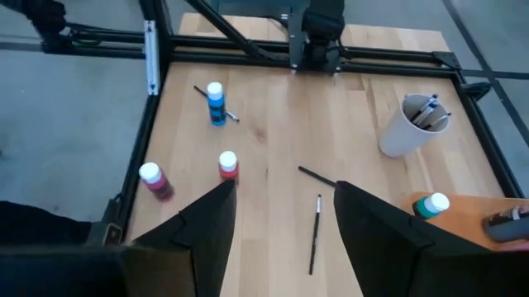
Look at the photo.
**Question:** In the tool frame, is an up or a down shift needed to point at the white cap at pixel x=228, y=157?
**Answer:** down

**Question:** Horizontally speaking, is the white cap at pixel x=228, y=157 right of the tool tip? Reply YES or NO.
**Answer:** NO

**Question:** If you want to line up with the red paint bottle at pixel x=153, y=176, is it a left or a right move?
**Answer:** left

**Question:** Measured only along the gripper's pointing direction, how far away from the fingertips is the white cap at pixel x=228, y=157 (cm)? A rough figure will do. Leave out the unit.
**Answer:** 29

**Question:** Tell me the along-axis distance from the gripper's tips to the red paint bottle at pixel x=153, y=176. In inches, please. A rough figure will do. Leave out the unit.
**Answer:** 10

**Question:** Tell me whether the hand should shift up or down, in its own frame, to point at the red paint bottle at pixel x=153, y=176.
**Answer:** down

